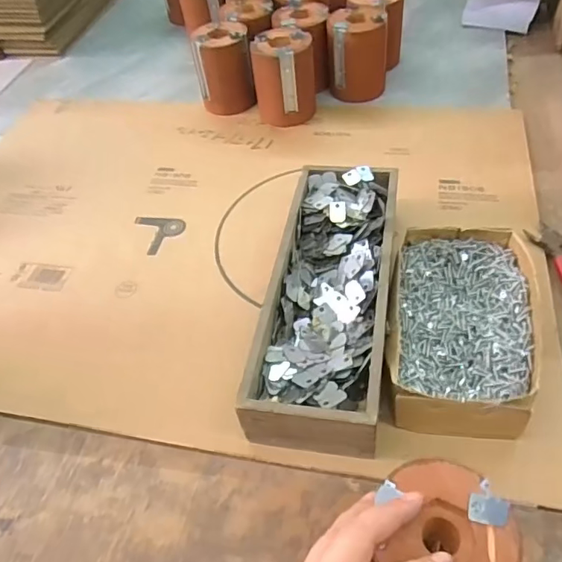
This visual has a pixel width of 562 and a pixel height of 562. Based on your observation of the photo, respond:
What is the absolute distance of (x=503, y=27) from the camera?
77.7 centimetres

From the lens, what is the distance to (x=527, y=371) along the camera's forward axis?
14.66 inches

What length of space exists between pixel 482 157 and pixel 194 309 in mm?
382

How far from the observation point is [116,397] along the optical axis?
1.437 feet

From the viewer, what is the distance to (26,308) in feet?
1.681

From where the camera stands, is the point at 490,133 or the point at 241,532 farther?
the point at 490,133

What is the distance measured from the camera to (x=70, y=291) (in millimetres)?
528

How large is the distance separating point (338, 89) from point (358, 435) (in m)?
0.508

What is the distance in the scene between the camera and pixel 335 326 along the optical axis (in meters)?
0.430

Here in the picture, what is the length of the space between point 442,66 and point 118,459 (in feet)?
2.221

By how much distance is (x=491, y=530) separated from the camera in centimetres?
27.0

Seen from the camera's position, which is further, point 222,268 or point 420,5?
point 420,5

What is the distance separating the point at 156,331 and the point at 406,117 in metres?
0.430

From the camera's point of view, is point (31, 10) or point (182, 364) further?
point (31, 10)

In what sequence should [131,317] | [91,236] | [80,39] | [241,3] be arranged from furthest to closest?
[80,39], [241,3], [91,236], [131,317]

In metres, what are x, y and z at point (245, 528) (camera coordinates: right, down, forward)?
(-0.026, 0.184, 0.377)

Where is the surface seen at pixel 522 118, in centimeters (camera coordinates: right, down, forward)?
(30.7, -20.6, 64.4)

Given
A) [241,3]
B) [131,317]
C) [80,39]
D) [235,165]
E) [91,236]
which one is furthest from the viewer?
[80,39]

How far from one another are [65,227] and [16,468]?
0.280 metres

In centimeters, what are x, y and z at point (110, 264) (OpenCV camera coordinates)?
(-18.5, -1.8, 55.0)

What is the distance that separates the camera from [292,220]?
478 millimetres

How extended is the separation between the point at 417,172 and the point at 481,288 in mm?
200

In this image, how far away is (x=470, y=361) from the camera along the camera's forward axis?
392 mm
